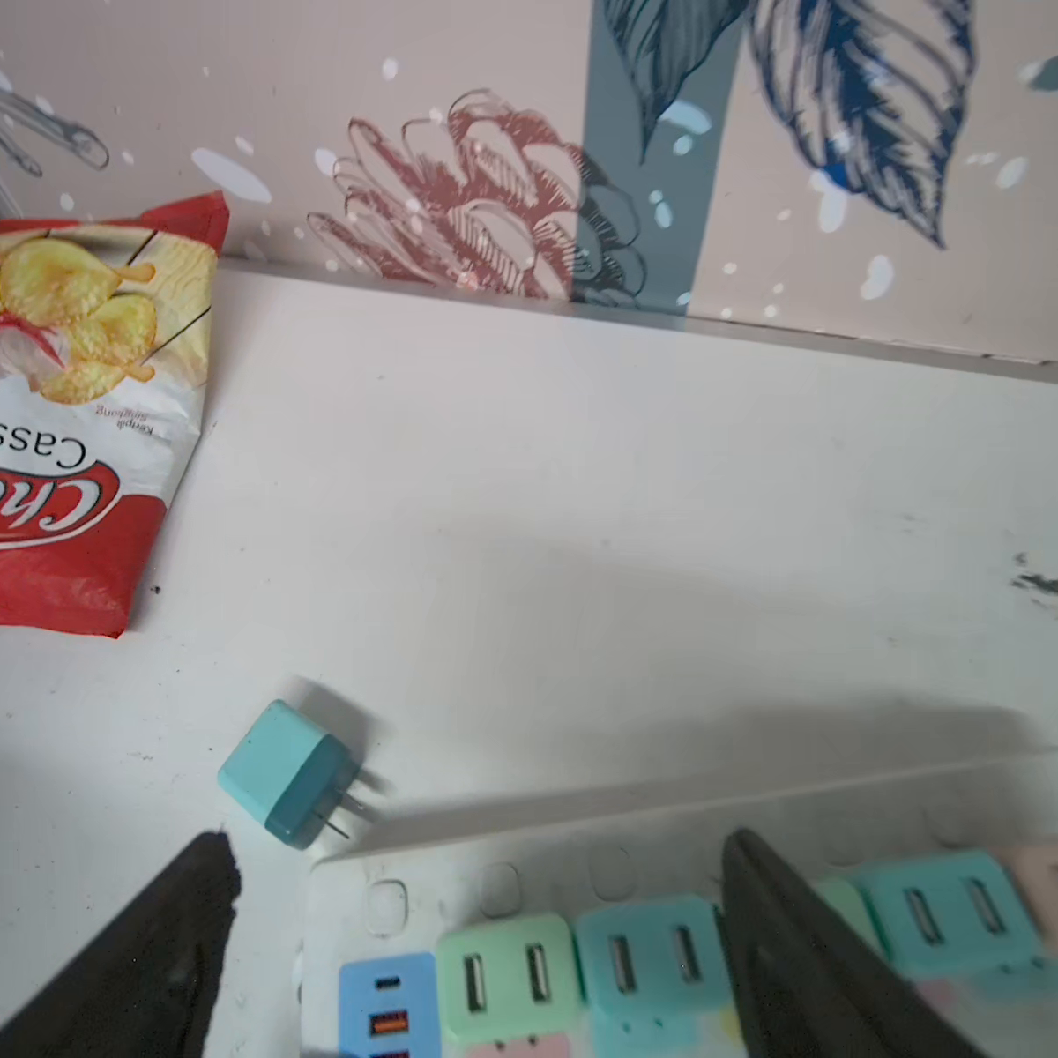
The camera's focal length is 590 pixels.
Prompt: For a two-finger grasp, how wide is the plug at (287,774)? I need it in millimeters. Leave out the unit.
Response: 48

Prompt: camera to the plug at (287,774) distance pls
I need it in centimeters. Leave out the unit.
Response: 25

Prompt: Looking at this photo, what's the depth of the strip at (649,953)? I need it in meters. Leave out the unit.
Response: 0.17

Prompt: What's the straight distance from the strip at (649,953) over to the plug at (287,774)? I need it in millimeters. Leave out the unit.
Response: 151

